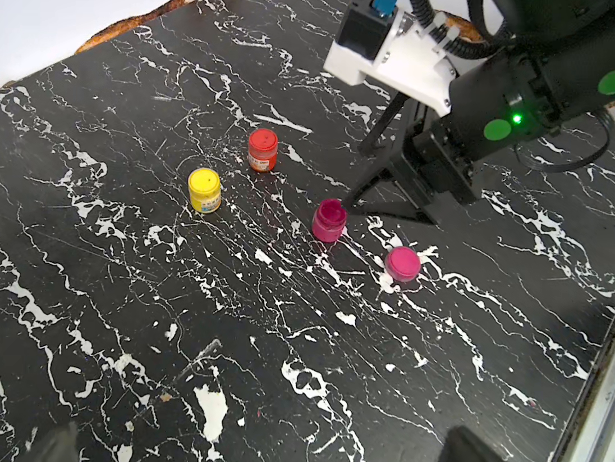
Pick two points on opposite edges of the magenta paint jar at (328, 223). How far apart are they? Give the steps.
True span ≈ 4.3 cm
Edges: (326, 242), (332, 199)
Span in the image = √((332 - 326)² + (242 - 199)²) = 43 px
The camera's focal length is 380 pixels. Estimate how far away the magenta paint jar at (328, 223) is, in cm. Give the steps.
Depth = focal length × true span / span in the image = 380 × 4.3 / 43 = 38.0 cm
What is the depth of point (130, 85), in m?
0.514
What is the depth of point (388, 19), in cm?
24.0
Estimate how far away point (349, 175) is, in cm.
45.1
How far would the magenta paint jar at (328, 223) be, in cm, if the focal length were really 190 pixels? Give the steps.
Depth = focal length × true span / span in the image = 190 × 4.3 / 43 = 19.0 cm
